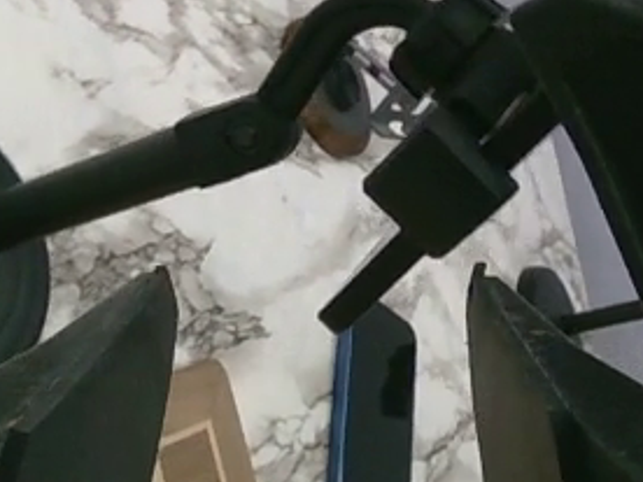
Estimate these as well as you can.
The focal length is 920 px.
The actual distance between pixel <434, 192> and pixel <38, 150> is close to 0.241 m.
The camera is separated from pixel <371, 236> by 0.582 m.
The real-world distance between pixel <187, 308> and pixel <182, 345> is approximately 0.018 m.
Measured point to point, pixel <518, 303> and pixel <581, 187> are 0.886 m apart.
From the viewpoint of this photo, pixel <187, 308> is 0.422 m away.
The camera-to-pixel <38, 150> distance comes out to 0.369 m.
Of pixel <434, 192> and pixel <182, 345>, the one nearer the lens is pixel <434, 192>.
